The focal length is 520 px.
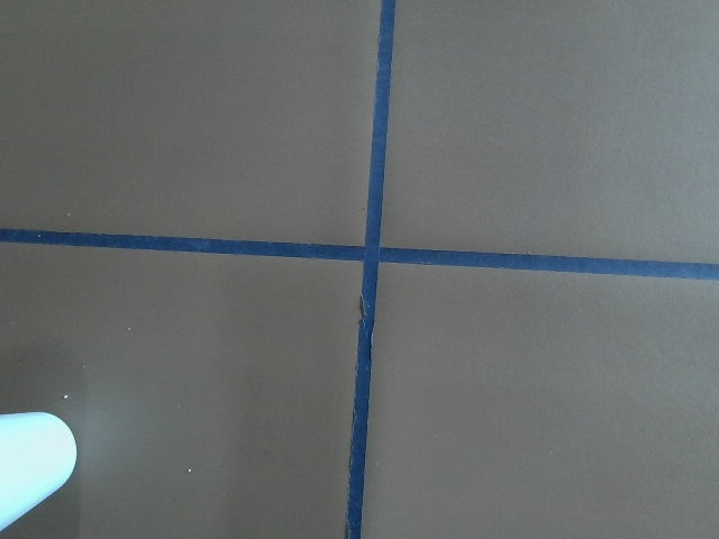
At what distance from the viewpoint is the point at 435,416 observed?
344 mm

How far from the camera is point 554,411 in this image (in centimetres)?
33.7

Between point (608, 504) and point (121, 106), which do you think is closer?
point (608, 504)

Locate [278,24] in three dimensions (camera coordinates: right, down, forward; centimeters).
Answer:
(-6.0, -17.5, 37.3)

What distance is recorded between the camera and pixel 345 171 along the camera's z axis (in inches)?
14.22

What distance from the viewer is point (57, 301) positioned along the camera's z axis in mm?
377

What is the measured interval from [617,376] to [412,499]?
155 mm

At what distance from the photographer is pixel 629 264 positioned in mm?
337

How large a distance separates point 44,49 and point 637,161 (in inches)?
17.13

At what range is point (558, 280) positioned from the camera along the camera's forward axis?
1.121 ft

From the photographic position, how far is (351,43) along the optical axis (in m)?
0.367

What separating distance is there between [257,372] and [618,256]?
0.253 meters

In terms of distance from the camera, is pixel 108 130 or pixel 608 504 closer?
pixel 608 504

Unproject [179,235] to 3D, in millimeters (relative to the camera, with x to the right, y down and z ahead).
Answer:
(-130, -23, 371)

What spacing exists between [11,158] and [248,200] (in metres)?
0.187

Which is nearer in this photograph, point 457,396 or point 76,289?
point 457,396

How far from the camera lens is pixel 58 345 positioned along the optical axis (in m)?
0.375

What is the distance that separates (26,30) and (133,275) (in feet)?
0.687

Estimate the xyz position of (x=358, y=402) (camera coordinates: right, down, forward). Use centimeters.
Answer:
(-0.1, 9.1, 35.0)

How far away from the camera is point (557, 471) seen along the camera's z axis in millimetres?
334

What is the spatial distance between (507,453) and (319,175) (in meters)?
0.224
